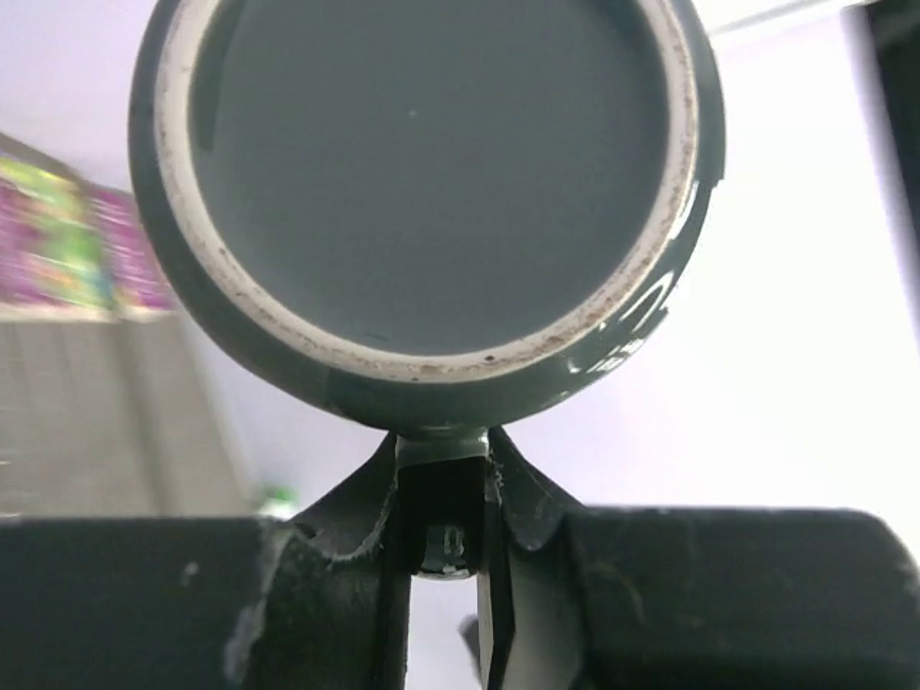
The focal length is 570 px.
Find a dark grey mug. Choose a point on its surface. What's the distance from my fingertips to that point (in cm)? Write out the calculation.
Where the fingertips would meet: at (448, 417), depth ≈ 14.9 cm
Dark grey mug: at (426, 209), depth ≈ 8.2 cm
Forward = object depth - fingertip depth = 8.2 - 14.9 = -6.7 cm
Right of the fingertips ≈ -0.2 cm
Down from the fingertips ≈ -3.8 cm
Straight-line distance = √(forward² + right² + down²) = √((-6.7)² + (-0.2)² + (-3.8)²) = 7.7 cm
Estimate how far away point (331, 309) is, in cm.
8.2
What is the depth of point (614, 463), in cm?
79.5
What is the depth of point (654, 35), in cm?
8.3
